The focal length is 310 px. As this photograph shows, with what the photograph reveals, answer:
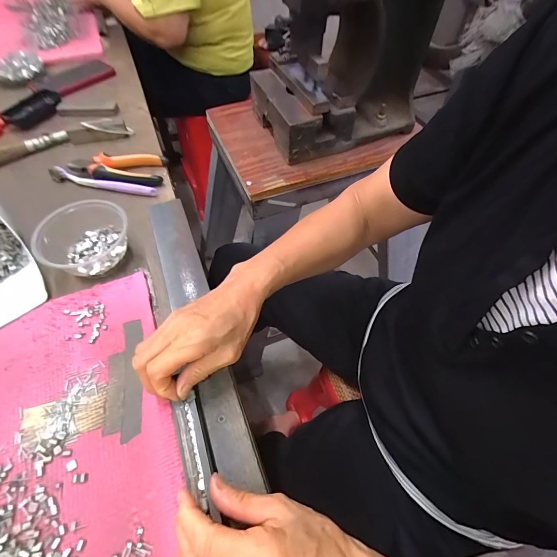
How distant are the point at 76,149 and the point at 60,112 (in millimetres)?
120

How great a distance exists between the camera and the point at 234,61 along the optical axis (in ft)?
3.269

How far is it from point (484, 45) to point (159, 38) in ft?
2.684

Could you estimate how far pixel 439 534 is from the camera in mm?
383

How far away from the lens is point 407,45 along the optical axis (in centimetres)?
52.9

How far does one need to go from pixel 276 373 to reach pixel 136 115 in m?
0.798

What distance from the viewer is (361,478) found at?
396 millimetres

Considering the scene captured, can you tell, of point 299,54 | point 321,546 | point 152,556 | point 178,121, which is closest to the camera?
point 321,546

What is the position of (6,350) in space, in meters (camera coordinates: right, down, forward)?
(-0.294, 0.077, 0.335)

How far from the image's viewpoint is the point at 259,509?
237 millimetres

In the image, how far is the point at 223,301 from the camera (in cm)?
29.1

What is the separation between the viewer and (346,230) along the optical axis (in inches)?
14.27

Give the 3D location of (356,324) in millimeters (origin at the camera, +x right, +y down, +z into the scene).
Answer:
(143, 84, 574)

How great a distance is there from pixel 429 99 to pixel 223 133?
5.557ft

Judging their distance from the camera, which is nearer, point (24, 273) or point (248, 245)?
point (24, 273)

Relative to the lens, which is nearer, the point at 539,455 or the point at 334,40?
the point at 539,455

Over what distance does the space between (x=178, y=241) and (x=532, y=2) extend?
587 millimetres

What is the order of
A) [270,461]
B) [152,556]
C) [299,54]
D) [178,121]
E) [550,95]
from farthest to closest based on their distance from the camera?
[178,121] > [299,54] > [270,461] > [152,556] > [550,95]

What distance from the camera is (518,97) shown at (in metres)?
0.208

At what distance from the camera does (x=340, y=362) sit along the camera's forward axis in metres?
0.583

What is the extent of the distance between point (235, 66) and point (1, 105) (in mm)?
648

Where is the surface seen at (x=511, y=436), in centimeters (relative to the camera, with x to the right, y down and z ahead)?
(16.2, 11.0, 21.7)

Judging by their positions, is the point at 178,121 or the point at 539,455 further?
the point at 178,121
